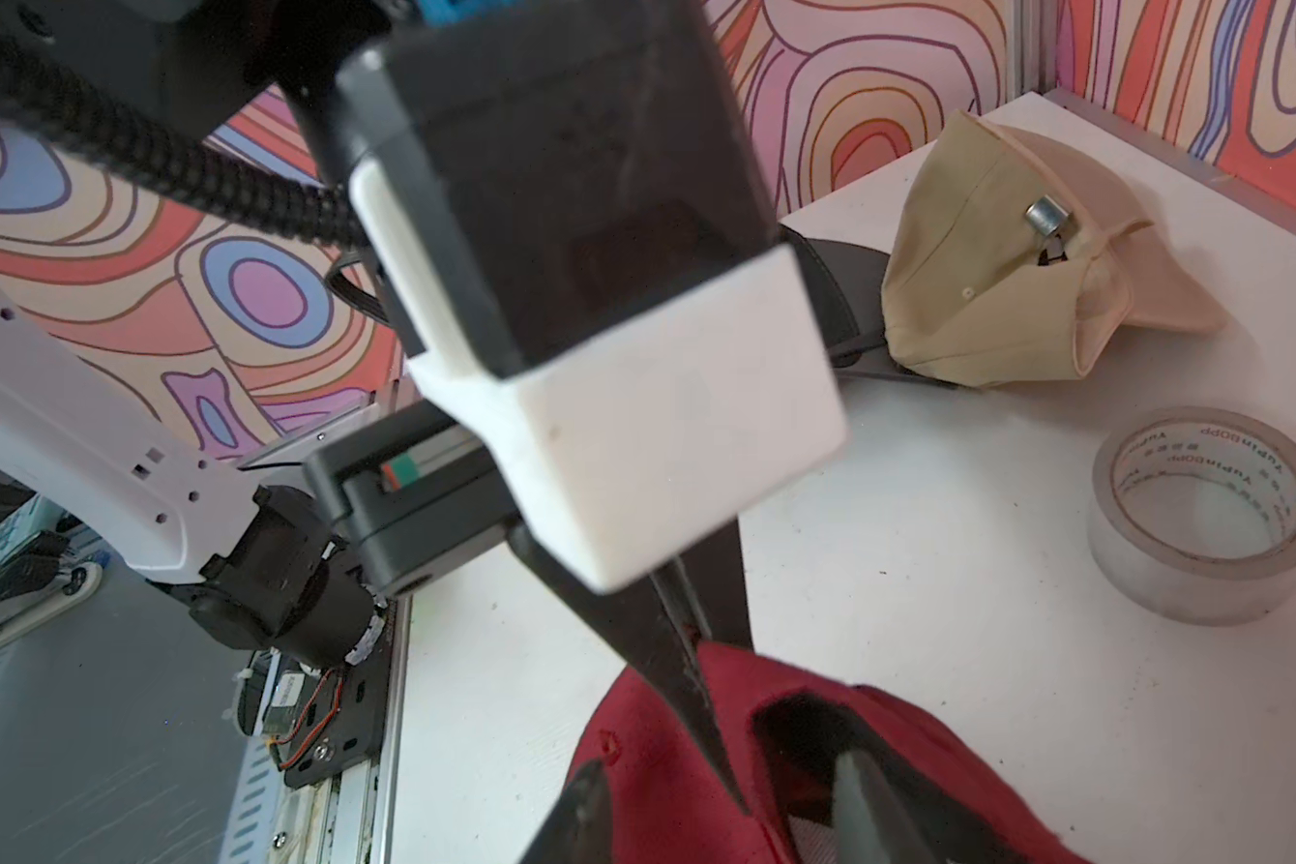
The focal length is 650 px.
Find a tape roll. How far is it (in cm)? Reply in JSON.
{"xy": [1221, 448], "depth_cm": 35.9}
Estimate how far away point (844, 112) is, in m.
0.688
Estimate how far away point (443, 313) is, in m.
0.062
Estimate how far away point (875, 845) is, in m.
0.078
